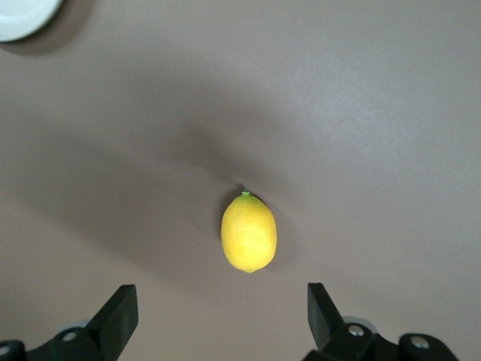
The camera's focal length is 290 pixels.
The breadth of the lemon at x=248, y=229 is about 6 centimeters.
